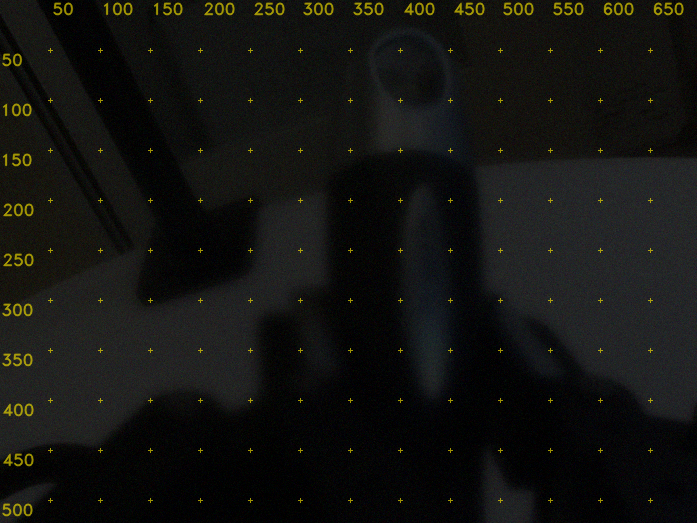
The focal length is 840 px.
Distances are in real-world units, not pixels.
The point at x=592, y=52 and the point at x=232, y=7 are 0.71 m apart.
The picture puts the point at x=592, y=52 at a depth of 1.69 m.
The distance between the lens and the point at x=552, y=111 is 1.65 m.
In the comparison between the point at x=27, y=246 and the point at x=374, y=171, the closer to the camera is the point at x=374, y=171.
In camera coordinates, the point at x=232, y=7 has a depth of 1.64 m.
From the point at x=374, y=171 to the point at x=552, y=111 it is 1.58 m.
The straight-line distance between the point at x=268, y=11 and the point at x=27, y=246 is 1.14 m.
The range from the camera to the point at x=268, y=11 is 1.64 m.
